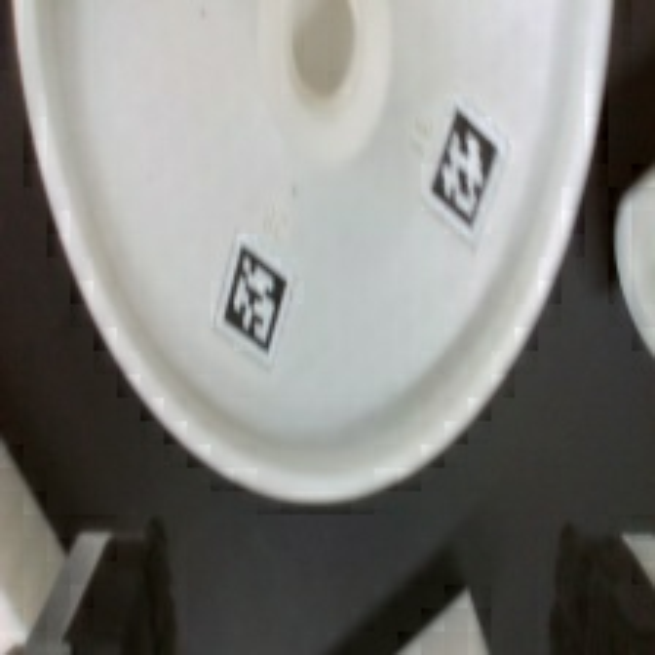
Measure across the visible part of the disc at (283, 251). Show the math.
Actual size ≈ 18.4 cm
Opposite edges: (68, 251), (562, 251)
Apparent size = 562 - 68 = 494 px
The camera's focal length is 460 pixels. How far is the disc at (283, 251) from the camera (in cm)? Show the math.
Distance = focal length × actual size / apparent size = 460 × 18.4 / 494 = 17.1 cm
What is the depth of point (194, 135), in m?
0.174
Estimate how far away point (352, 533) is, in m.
0.217
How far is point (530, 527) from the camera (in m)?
0.223
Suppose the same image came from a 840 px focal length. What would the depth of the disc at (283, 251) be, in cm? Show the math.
Distance = focal length × actual size / apparent size = 840 × 18.4 / 494 = 31.3 cm
